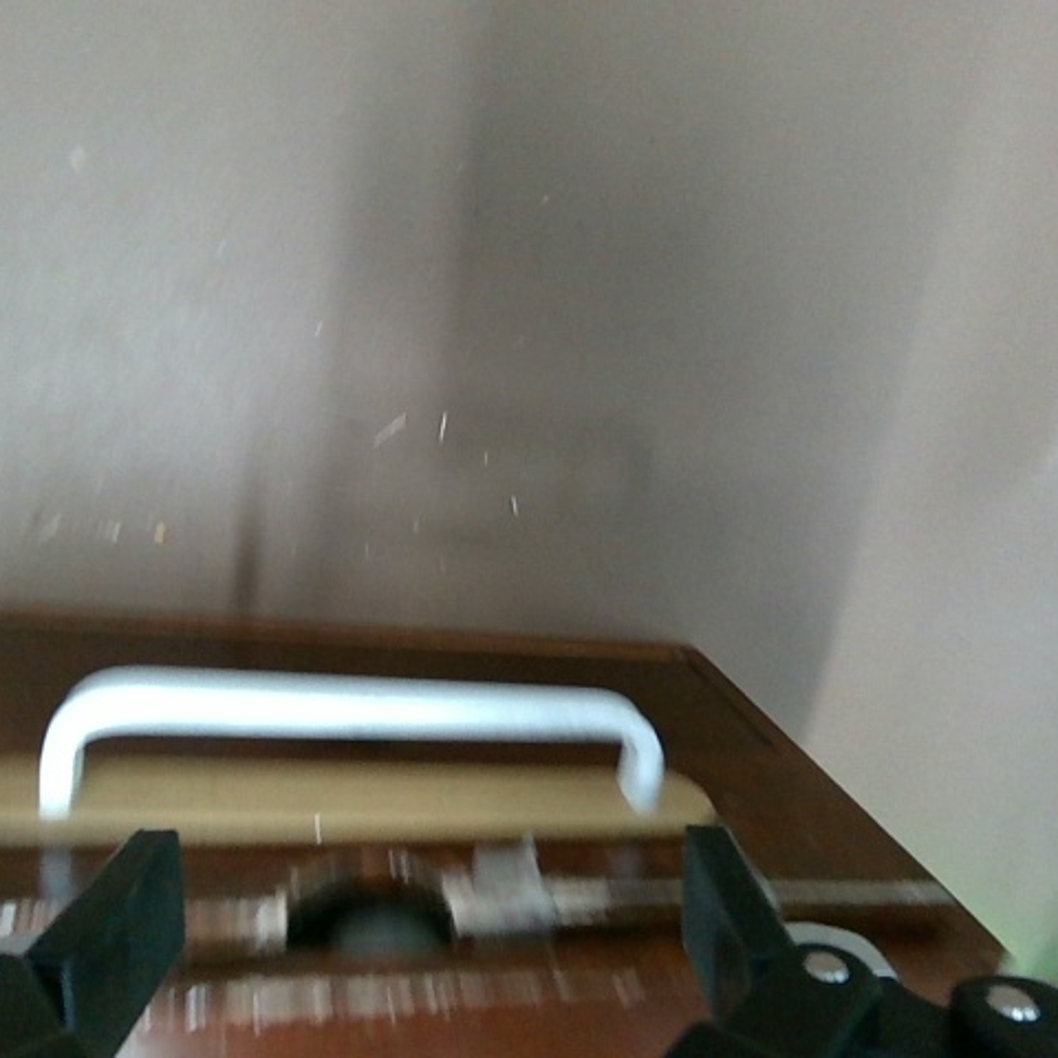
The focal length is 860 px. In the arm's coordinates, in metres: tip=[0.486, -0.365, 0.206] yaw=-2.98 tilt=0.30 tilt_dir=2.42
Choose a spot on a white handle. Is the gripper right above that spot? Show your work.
White handle: at (349, 715)
Where the gripper would land: (396, 680)
Error right in the image ≈ -0.013 m
Error up in the image ≈ -0.006 m
Image right, in the arm's axes = (cos(yaw), sin(yaw)) = (cos(-2.98), sin(-2.98)) = (-0.987, -0.161)
Image up, in the arm's axes = (-sin(yaw), cos(yaw)) = (0.161, -0.987)
Move = error right × image right + error up × image up = -0.013 × (-0.987, -0.161) + (-0.006) × (0.161, -0.987) = (0.012, 0.008) m
Goal = tip + move = (0.486, -0.365) + (0.012, 0.008) = (0.498, -0.357) m
Distance to move = √(0.012² + 0.008²) = 0.014 m
Lined up (within 0.02 m)? 0.014 < 0.02, so yes
